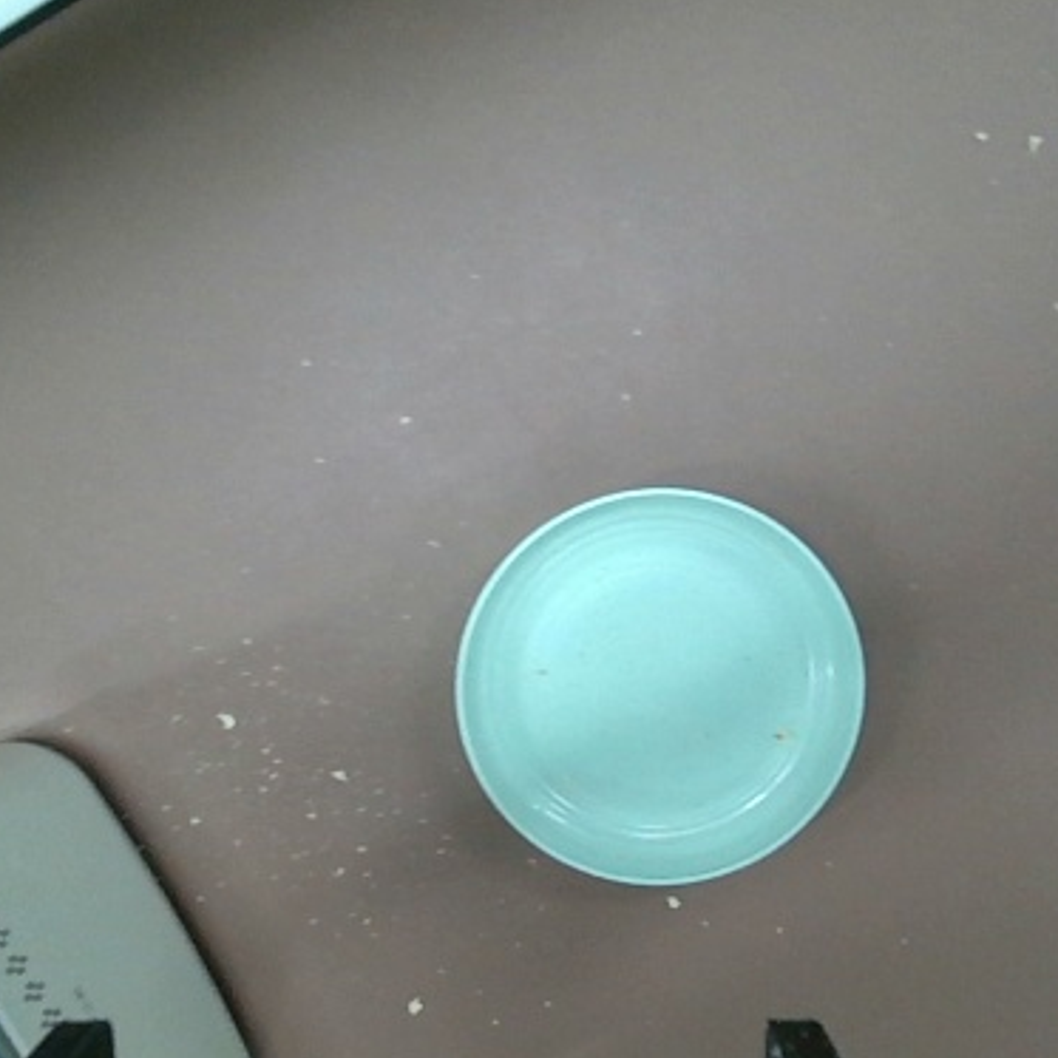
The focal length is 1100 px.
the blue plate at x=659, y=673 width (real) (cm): 19.8
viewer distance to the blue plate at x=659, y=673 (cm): 55.5
